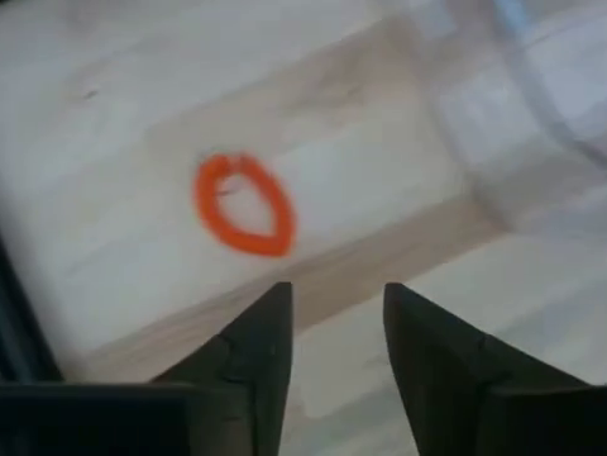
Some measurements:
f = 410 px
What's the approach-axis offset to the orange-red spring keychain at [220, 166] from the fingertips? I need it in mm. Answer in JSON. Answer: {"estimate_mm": 124}
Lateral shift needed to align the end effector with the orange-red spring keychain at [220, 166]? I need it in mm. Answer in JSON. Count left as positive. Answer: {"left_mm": 56}
